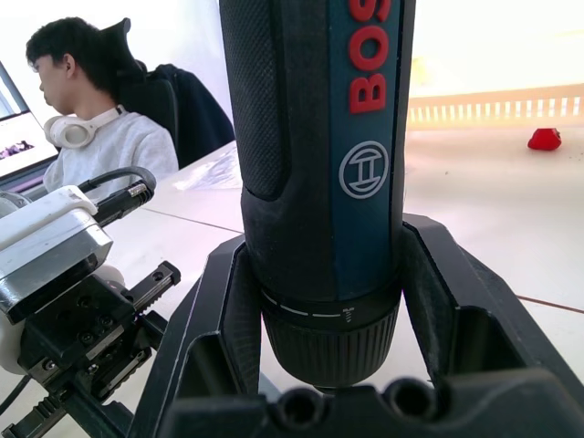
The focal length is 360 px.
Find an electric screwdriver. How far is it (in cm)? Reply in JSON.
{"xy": [319, 68], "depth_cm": 5.7}
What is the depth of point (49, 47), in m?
0.874
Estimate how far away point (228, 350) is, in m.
0.063
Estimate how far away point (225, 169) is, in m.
0.642
